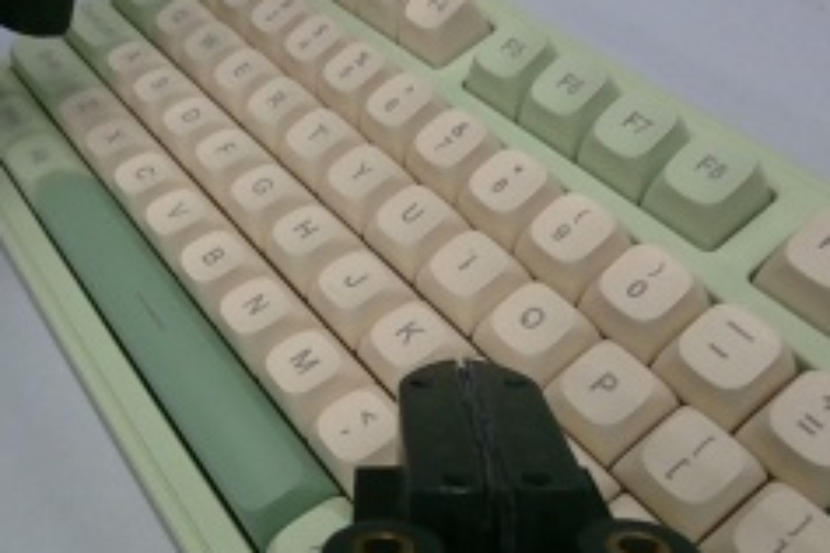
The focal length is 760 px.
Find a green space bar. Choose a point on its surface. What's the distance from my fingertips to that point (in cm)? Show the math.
Where the fingertips would meet: at (454, 418), depth ~ 11.2 cm
Green space bar: at (257, 463), depth ~ 14.0 cm
Forward = object depth - fingertip depth = 14.0 - 11.2 = 2.8 cm
Right of the fingertips ~ -3.4 cm
Down from the fingertips ~ 1.0 cm
Straight-line distance = sqrt(forward**2 + right**2 + down**2) = sqrt(2.8**2 + (-3.4)**2 + 1.0**2) = 4.5 cm
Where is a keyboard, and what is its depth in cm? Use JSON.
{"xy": [327, 183], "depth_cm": 17.5}
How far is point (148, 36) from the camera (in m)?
0.229
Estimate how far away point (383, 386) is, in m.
0.150
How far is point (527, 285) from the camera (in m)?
0.149
